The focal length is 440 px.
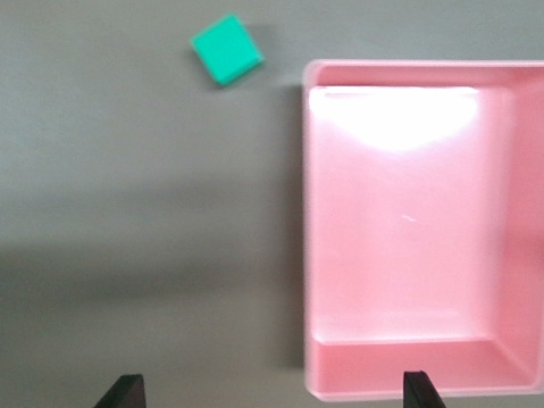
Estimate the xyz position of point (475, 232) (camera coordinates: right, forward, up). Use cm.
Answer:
(23.9, 49.8, -3.3)

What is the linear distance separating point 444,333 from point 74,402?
0.46 meters

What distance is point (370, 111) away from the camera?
48.1 cm

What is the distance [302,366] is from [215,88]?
0.34 meters

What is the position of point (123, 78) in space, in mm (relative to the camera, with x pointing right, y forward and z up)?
(-157, 483, 133)

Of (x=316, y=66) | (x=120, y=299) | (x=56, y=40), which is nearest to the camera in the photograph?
(x=316, y=66)

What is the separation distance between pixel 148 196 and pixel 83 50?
16.5 cm

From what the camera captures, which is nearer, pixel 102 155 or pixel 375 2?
pixel 375 2

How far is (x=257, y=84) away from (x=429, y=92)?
18.9 centimetres

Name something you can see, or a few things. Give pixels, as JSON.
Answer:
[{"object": "pink bin", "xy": [308, 229]}]

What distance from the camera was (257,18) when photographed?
469 millimetres

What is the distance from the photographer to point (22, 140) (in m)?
0.50

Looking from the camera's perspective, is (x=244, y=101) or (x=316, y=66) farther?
(x=244, y=101)

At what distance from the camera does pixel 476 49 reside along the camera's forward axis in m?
0.47

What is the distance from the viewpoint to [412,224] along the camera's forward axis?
1.638ft

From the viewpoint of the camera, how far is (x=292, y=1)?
0.47m

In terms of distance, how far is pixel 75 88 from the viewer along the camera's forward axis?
1.593ft

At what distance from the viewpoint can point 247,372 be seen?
0.53 metres
